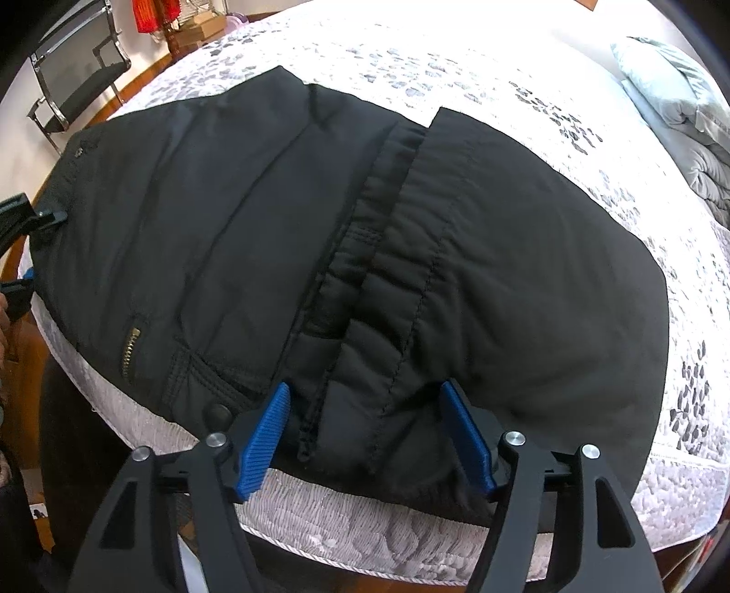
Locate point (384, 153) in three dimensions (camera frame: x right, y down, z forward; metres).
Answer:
(0.010, -0.083, 0.130)

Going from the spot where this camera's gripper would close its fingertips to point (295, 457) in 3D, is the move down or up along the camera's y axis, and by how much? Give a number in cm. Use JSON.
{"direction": "down", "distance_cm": 2.8}

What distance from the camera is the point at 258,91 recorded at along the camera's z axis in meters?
0.140

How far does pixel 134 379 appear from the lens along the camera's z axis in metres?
0.109

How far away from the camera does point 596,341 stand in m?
0.103

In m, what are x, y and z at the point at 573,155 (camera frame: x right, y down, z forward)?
(0.254, -0.188, 0.230)

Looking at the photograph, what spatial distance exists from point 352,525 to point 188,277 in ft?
0.512

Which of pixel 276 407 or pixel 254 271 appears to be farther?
pixel 254 271

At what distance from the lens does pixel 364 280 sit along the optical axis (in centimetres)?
11.1

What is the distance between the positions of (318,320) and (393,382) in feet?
0.130

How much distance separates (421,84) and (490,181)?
0.759 feet

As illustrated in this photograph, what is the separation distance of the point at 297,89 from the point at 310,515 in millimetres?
264

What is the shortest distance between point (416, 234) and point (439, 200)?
0.068 feet

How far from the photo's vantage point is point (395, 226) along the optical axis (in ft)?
0.366

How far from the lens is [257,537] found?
121mm

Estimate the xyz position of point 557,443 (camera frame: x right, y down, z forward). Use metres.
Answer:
(0.091, 0.063, 0.099)

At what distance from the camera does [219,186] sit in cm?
12.8

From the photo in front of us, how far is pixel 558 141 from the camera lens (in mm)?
235

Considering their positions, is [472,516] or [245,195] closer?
[472,516]

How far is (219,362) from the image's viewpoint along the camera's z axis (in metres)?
0.112

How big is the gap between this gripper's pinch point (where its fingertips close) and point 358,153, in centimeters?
12.1

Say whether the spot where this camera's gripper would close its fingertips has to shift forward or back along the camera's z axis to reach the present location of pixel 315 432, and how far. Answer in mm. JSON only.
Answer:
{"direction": "back", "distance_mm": 24}

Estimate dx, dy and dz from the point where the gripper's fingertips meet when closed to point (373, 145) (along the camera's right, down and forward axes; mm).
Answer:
(4, -127, 6)
